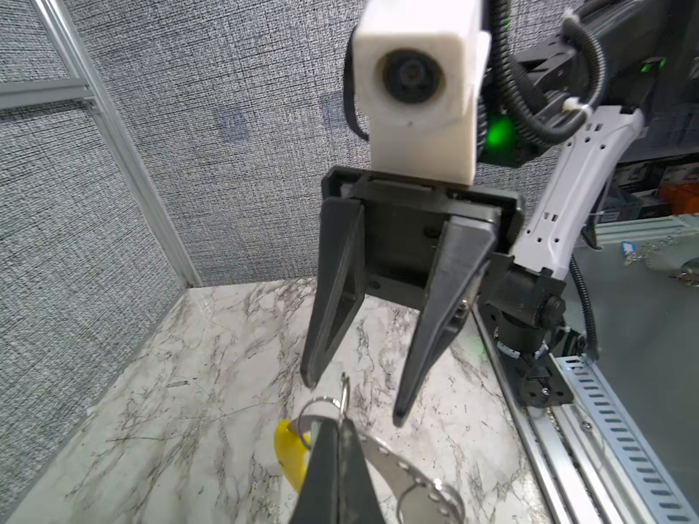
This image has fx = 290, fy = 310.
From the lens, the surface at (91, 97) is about 58.9 centimeters away.
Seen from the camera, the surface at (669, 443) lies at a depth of 35.9 centimeters.
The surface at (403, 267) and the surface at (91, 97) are 77.5 centimeters apart.
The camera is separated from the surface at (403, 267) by 17.0 centimeters.
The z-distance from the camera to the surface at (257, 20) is 53.7 centimeters.
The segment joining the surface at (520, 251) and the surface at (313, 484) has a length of 42.0 centimeters.
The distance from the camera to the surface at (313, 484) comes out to 6.5 centimeters.
